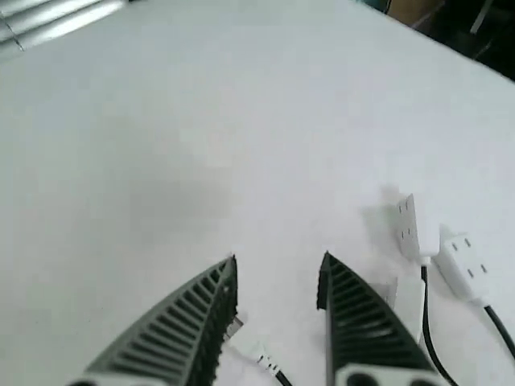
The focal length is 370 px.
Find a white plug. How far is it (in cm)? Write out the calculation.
Pixel: (417, 231)
Edges: (416, 196), (419, 263)
Size in the image = √((419 - 416)² + (263 - 196)²) = 67 px
Physical size ≈ 5.1 cm
Distance = focal length × physical size / size in the image = 370 × 5.1 / 67 = 28.2 cm
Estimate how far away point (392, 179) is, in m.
0.314
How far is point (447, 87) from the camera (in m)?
0.362
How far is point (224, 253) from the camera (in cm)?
27.9
